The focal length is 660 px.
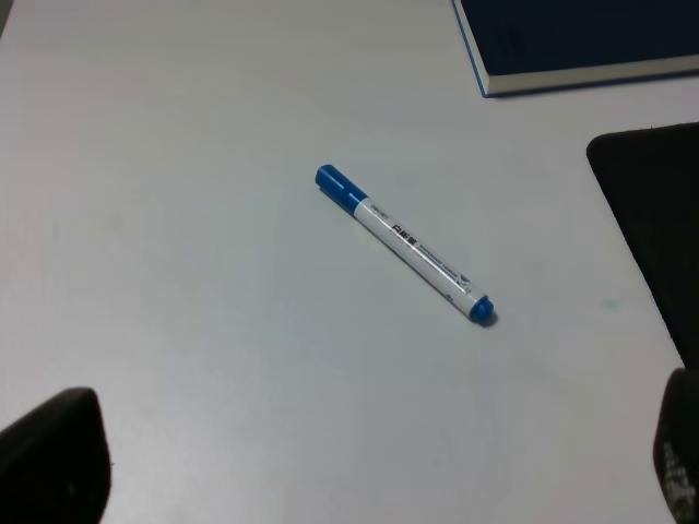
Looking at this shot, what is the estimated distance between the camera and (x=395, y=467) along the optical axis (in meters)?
0.330

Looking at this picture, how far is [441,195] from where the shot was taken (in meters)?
0.420

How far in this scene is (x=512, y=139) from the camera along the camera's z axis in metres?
0.447

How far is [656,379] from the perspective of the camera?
1.179 feet

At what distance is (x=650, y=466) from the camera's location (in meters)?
0.334

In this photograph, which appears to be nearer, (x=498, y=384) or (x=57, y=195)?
(x=498, y=384)

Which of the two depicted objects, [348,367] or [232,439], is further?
[348,367]

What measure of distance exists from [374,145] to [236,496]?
236mm

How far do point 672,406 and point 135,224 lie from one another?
34.9cm

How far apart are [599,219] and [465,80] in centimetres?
14.1

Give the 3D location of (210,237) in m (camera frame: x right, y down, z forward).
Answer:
(-0.088, -0.017, 0.400)

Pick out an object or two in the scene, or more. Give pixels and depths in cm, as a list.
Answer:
- pen (405, 241): 38.4 cm

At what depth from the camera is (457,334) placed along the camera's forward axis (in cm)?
37.0

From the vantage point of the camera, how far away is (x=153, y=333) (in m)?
0.365

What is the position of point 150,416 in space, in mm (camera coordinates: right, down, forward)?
(-105, 77, 340)

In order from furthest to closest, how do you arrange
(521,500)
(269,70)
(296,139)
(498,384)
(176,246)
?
(269,70) → (296,139) → (176,246) → (498,384) → (521,500)

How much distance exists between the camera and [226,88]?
0.465 m

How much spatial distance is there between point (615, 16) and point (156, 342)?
40.0cm
